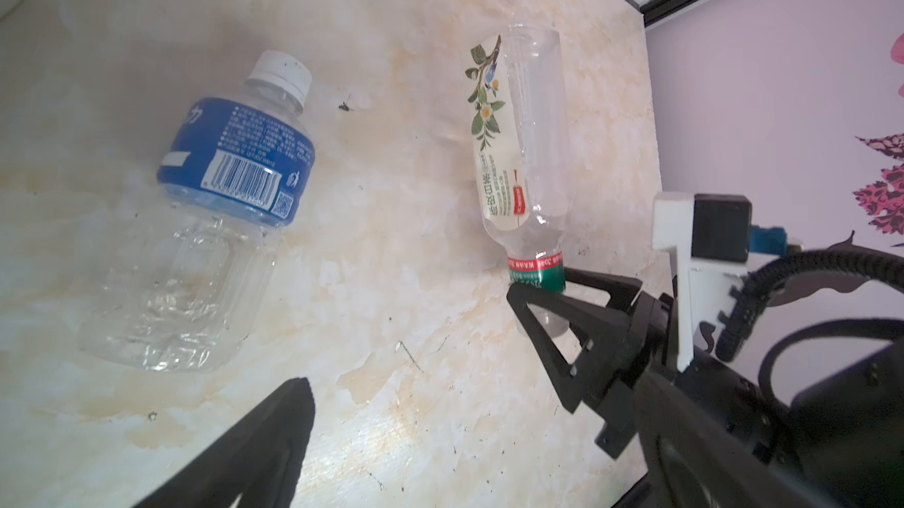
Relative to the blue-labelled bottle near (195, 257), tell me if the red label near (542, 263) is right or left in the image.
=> right
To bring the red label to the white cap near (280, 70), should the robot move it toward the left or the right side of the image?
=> left
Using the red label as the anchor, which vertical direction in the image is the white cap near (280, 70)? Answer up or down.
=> up
